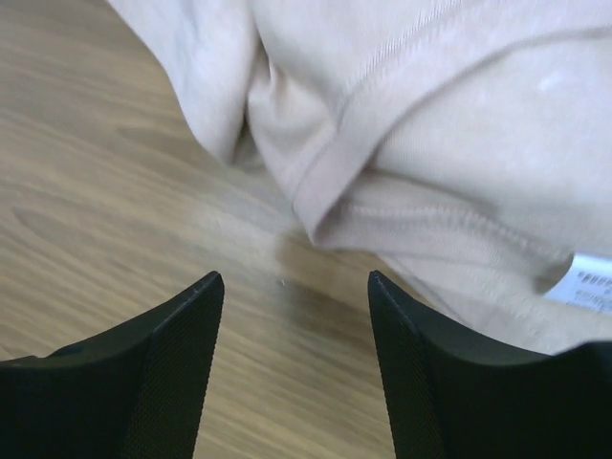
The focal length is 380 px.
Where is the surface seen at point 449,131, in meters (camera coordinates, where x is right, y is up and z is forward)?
(0.045, 0.032, 0.120)

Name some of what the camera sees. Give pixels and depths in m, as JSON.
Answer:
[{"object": "white label", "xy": [587, 282], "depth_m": 0.128}]

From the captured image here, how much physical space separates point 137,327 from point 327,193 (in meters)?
0.081

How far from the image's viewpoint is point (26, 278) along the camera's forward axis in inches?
9.03

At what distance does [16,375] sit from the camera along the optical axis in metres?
0.047

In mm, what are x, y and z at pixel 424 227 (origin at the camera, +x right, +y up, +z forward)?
(50, 2, 161)

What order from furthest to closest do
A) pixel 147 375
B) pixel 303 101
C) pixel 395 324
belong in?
pixel 303 101
pixel 395 324
pixel 147 375

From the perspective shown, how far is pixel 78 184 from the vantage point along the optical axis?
0.209m

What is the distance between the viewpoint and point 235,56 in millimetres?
149

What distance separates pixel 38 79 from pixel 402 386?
0.240 metres

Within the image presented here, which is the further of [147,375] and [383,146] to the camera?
[383,146]

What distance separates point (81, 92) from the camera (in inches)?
7.84

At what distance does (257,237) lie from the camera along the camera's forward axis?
0.184 meters

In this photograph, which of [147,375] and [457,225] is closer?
[147,375]

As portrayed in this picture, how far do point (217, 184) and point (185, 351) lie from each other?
3.84 inches

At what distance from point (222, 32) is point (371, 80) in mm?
70

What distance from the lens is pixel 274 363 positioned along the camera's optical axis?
0.626ft

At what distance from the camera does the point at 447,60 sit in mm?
113
